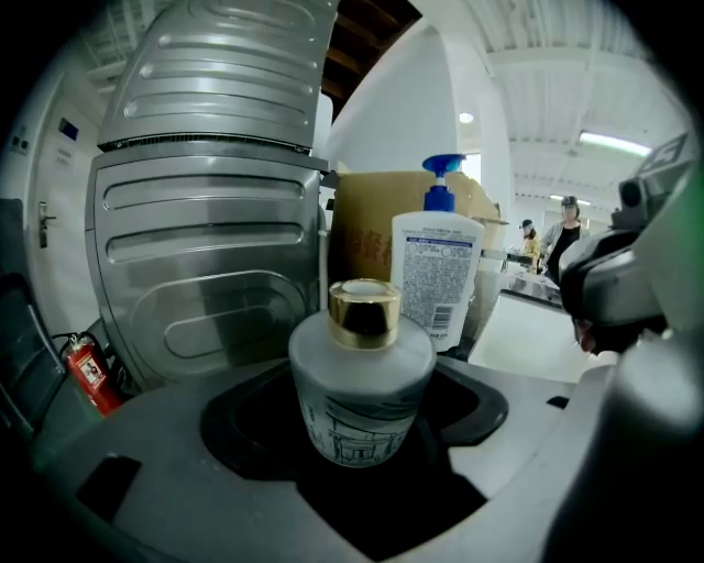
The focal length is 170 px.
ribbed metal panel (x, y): column 209, row 220
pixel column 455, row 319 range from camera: 148mm
